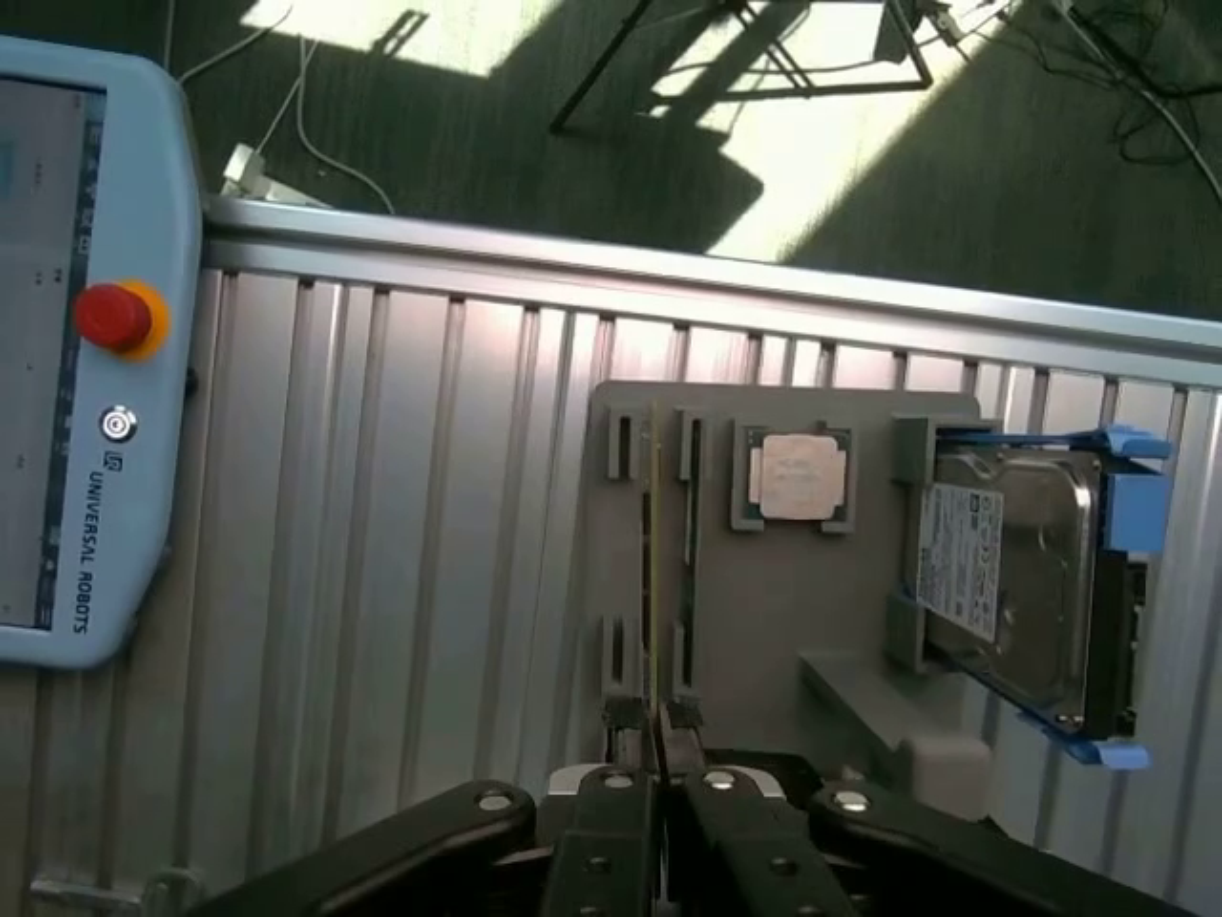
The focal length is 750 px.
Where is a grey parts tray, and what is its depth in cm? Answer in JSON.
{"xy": [762, 631], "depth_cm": 39.9}
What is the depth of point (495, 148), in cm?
118.2
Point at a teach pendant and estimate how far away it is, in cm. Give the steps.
Location: (86, 346)
Edges: (101, 50), (101, 661)
Size in the image = 661 - 50 = 611 px
Physical size ≈ 29.3 cm
Depth = focal length * physical size / size in the image = 750 * 29.3 / 611 = 36.0 cm
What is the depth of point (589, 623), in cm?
40.0
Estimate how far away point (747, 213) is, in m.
1.204
